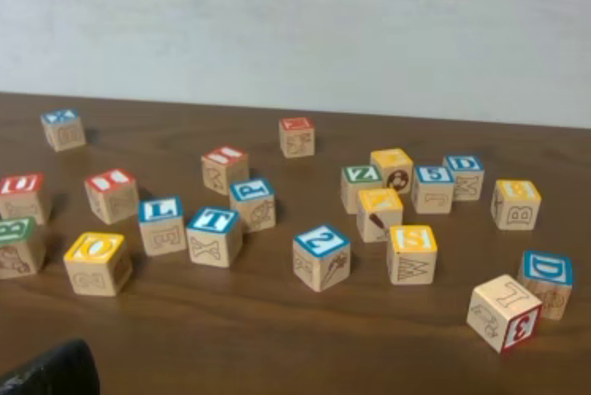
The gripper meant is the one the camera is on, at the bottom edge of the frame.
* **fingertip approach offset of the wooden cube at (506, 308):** 177 millimeters
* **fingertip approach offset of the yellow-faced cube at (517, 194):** 301 millimeters
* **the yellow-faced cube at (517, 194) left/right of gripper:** right
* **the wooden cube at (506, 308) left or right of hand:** right
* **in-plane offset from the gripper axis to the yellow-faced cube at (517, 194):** 129 millimeters right, then 95 millimeters down
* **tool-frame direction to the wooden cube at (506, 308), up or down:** down
